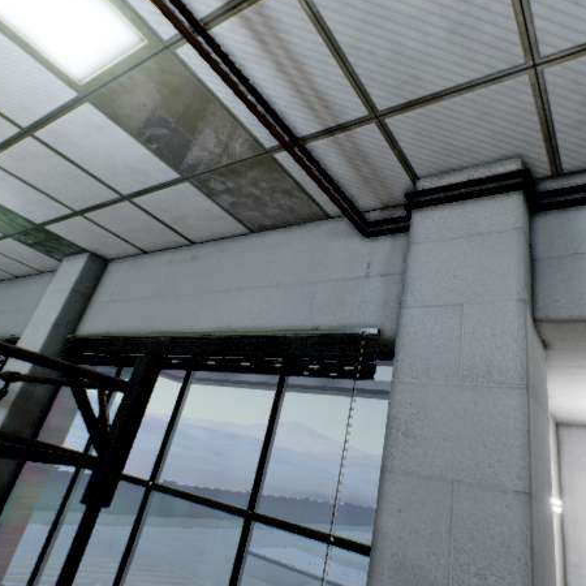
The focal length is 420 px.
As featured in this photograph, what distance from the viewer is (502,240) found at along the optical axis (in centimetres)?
225

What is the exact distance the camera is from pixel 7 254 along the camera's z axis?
21.3 feet

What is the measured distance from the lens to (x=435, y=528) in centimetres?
190

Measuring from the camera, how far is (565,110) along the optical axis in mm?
2026

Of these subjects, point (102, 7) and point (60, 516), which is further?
point (60, 516)

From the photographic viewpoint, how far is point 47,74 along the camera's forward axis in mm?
2815

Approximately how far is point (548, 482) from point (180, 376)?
4952 millimetres

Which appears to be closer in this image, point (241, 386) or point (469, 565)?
point (469, 565)

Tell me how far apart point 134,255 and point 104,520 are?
17.0 metres

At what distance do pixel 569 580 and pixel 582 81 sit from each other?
4.45m

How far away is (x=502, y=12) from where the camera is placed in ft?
5.52

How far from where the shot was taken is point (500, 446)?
186 cm

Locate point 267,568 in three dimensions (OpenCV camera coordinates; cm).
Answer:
(-74, 940, 1531)

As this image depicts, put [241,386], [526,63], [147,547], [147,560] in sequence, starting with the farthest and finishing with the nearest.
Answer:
[147,547] > [147,560] > [241,386] > [526,63]

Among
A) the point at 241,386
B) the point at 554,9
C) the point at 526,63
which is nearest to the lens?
the point at 554,9

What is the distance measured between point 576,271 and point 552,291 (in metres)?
0.17

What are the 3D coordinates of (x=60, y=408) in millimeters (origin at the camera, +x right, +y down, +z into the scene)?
(-2649, 1302, 5295)

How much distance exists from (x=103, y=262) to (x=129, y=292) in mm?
957

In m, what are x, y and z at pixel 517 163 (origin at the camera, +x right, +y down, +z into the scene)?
(1.40, -0.81, 2.39)

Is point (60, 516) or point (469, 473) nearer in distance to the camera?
point (469, 473)

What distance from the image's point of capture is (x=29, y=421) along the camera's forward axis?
16.6 ft

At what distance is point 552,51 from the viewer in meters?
1.77

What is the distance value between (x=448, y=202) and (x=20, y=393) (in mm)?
4903
